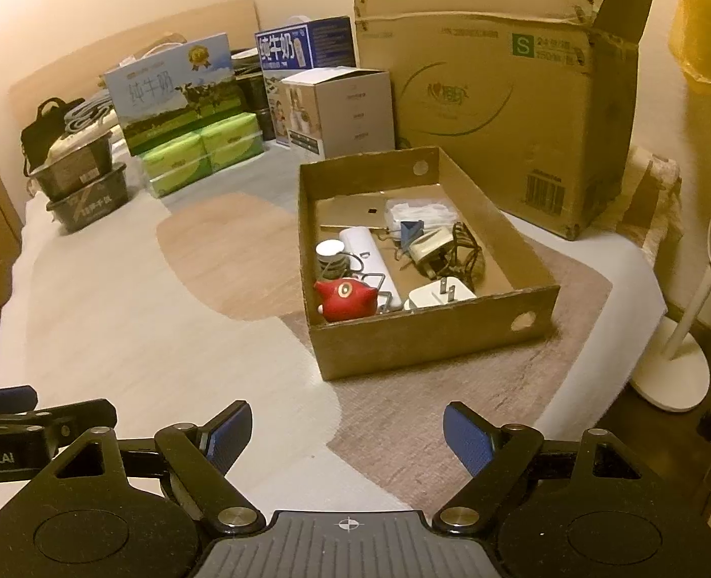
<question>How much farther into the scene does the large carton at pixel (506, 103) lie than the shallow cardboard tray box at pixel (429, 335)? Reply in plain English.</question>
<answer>Approximately 10.9 centimetres.</answer>
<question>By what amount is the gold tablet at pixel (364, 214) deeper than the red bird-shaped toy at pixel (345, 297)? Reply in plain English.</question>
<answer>20.5 centimetres more distance.</answer>
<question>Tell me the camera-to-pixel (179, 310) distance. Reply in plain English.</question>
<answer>The camera is 41.1 centimetres from pixel (179, 310).</answer>
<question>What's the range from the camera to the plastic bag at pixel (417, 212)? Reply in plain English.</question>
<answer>Roughly 45.5 centimetres from the viewpoint.</answer>
